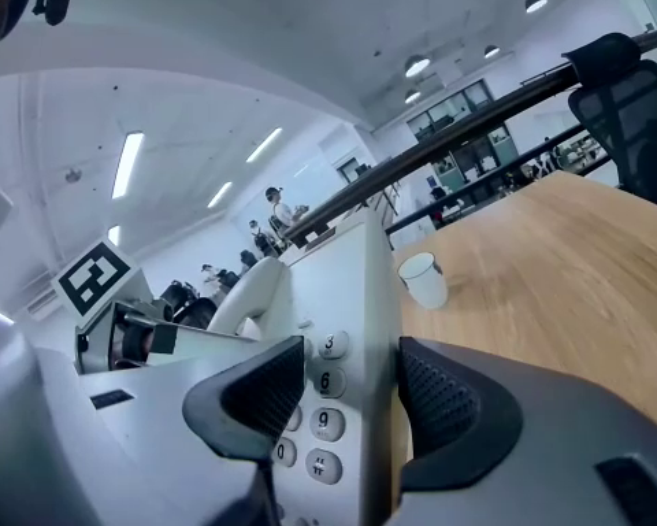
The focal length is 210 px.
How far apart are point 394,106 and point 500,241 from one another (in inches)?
235.09

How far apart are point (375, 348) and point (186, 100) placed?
3.937 m

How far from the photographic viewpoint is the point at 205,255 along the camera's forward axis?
5.398 meters

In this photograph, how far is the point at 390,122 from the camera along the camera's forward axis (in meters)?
4.838

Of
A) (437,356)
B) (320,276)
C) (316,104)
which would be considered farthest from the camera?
(316,104)

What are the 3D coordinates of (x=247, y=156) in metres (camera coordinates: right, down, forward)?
(-2.125, -2.609, 4.720)

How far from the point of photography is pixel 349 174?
4496mm

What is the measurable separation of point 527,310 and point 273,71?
2.053 metres

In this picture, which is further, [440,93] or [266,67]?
[440,93]

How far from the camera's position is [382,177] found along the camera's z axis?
696 mm

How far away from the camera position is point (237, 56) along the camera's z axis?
0.924m

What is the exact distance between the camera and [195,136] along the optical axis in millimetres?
3174

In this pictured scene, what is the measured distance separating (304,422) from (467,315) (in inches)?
12.20

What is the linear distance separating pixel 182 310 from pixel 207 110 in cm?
351.3

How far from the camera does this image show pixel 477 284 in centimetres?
32.8

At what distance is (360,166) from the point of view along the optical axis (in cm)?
436.9

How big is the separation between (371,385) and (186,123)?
431.6cm

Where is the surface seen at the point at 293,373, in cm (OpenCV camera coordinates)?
(-1.9, 5.7, 10.3)

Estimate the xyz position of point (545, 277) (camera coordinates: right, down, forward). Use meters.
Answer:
(0.336, 0.035, 0.224)

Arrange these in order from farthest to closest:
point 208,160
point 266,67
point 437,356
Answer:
point 208,160
point 266,67
point 437,356

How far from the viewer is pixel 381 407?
8.7 centimetres

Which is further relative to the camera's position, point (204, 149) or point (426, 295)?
point (204, 149)

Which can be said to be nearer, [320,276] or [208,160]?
[320,276]
